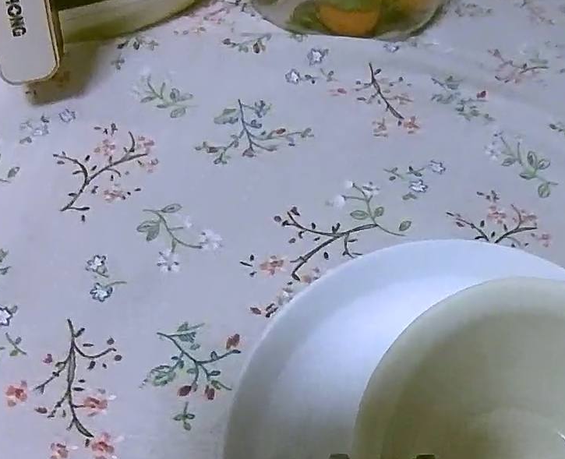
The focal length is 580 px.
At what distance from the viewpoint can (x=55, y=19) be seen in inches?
10.64

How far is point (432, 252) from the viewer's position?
0.207 m

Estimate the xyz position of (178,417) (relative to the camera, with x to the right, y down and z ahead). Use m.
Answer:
(-0.042, 0.071, 0.213)

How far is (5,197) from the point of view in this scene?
273 millimetres

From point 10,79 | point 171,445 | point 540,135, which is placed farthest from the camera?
point 540,135

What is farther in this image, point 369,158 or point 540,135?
point 540,135

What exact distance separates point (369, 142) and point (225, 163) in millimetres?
76

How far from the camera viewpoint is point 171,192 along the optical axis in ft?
0.907

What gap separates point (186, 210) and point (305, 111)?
0.090 metres

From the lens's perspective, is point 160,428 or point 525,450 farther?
point 160,428

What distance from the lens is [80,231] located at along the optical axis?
26.1 cm

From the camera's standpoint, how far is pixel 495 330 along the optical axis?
0.538 feet

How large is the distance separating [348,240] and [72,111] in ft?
0.562

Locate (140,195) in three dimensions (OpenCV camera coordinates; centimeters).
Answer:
(-6.9, -1.8, 27.5)

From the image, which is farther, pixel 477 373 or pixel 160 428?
pixel 160 428

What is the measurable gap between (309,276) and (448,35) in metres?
0.222

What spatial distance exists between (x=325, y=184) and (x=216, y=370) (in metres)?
0.109

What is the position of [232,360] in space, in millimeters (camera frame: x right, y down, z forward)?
(-21, 52, 229)

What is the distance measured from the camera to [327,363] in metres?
0.192

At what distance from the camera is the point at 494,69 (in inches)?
14.19

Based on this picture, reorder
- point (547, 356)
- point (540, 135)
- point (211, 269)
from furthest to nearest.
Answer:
point (540, 135)
point (211, 269)
point (547, 356)

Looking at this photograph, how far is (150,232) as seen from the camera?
0.262m

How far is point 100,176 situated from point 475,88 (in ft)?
0.744
